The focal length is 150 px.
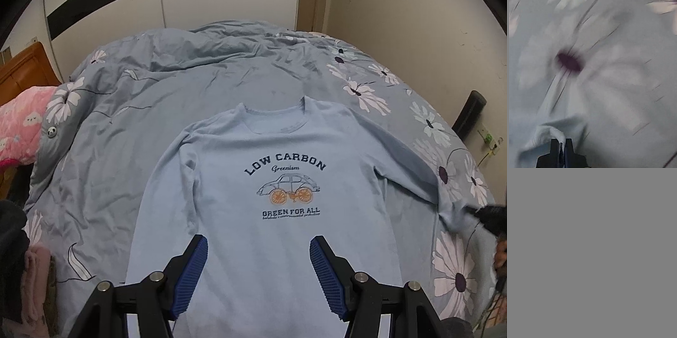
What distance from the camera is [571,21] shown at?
0.233m

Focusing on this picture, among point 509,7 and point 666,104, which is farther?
point 509,7

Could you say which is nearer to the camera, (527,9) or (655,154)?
(655,154)

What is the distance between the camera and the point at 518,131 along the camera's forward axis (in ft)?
0.626

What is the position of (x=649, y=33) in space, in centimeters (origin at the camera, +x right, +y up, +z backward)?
(7.4, 6.4, -17.0)

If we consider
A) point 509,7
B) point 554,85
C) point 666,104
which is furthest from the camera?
point 509,7

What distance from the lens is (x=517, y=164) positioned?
0.545 ft

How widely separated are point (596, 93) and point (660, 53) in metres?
0.090

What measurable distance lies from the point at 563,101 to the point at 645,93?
99 mm

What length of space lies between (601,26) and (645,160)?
0.178 meters

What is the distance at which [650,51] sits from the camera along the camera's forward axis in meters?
0.161

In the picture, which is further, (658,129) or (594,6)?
(594,6)

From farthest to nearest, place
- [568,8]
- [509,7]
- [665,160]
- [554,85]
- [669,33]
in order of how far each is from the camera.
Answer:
[509,7] > [568,8] > [554,85] > [669,33] > [665,160]

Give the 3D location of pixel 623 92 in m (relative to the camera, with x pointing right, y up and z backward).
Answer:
(0.034, -0.008, -0.155)

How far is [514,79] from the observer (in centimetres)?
23.8

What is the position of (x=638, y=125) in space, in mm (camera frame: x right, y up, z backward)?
(45, -38, -134)

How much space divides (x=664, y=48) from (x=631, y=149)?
0.382ft

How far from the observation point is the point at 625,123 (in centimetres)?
14.0

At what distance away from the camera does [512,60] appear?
0.870ft

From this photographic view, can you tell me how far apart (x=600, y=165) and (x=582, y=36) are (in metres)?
0.173

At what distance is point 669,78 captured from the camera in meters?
0.140

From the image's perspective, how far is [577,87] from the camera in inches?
7.12

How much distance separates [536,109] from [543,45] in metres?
0.115
